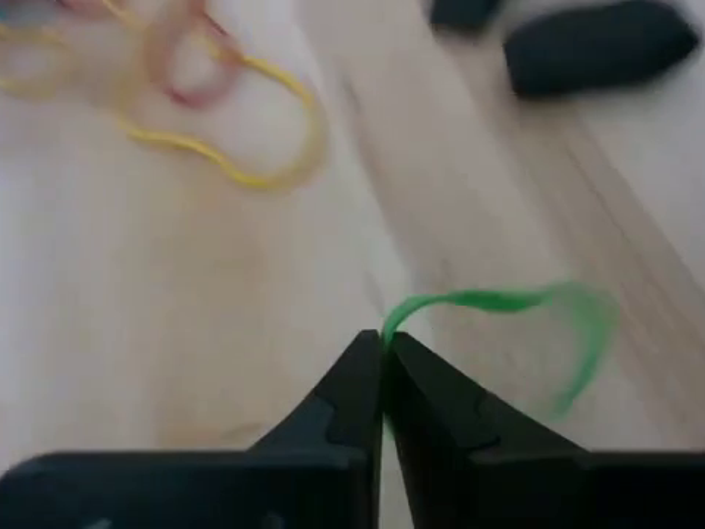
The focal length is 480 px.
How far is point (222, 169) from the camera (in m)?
0.169
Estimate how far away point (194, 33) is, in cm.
19.0
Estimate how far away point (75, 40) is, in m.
0.198
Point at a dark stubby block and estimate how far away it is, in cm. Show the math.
Location: (604, 46)
Endpoints: (507, 60), (696, 33)
Apparent span = √((696 − 507)² + (60 − 33)²) = 191 px
True span ≈ 5.6 cm
Depth = focal length × true span ÷ apparent span = 480 × 5.6 ÷ 191 = 14.1 cm
